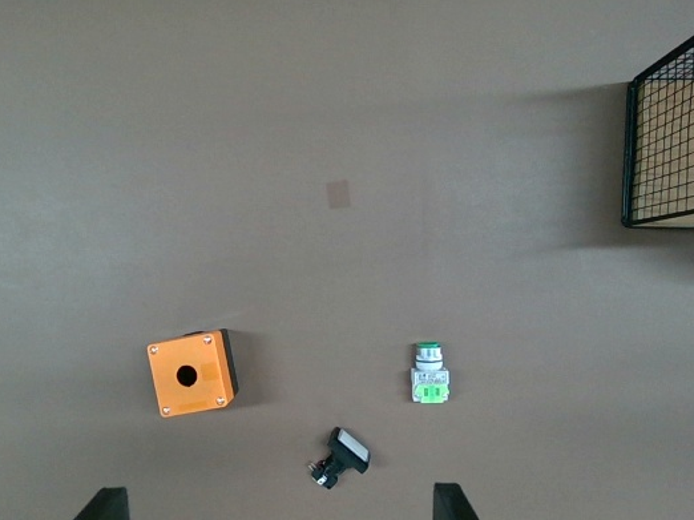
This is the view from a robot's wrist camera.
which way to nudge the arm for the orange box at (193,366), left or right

Left

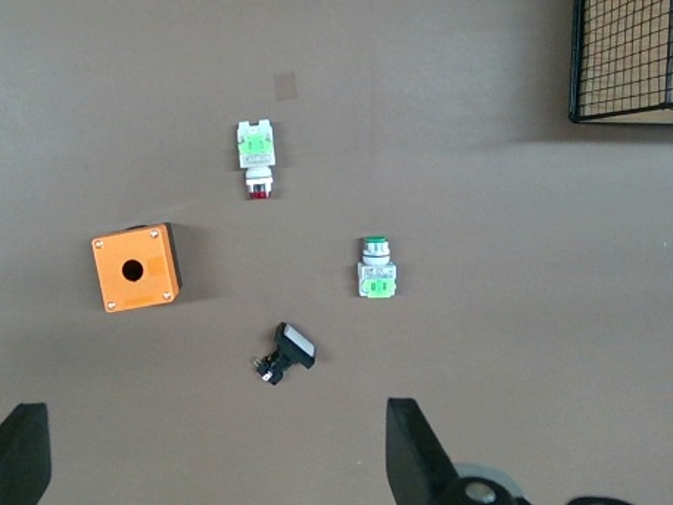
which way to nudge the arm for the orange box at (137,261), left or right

Left

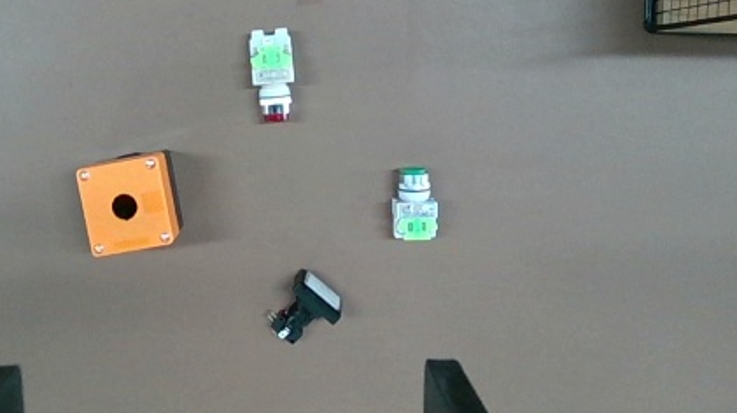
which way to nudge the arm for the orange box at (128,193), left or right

Left

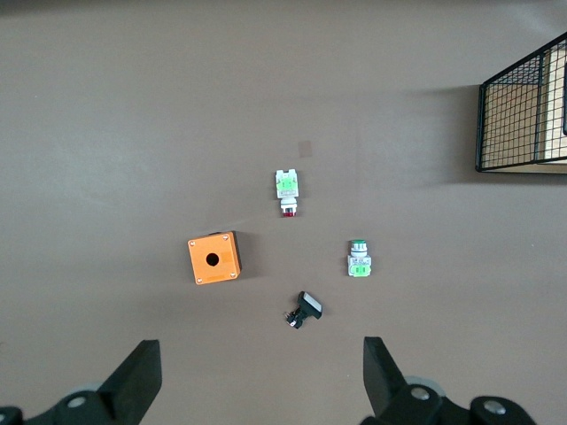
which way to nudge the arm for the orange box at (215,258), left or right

Left

